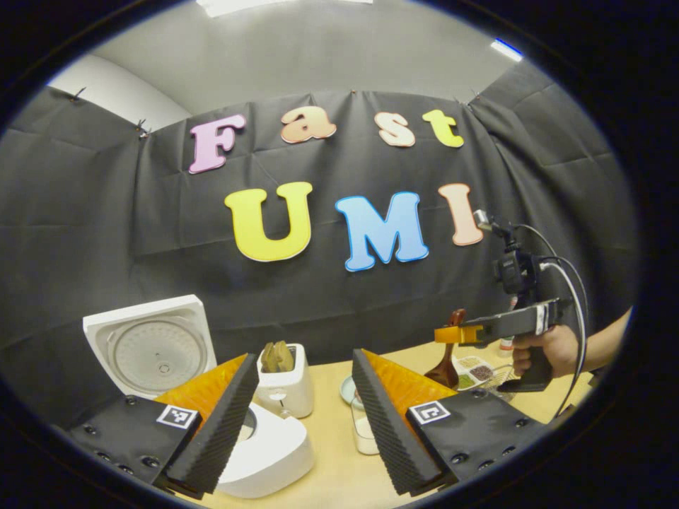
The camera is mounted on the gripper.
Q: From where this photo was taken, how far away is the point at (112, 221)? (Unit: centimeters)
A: 58.9 cm
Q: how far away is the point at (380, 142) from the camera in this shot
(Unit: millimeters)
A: 895 mm
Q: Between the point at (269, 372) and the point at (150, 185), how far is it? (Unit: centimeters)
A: 106.0 cm
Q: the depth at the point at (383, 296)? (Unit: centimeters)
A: 87.5 cm
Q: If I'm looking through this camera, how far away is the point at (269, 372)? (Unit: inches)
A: 19.3 in
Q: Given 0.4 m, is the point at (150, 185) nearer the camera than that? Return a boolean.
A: False
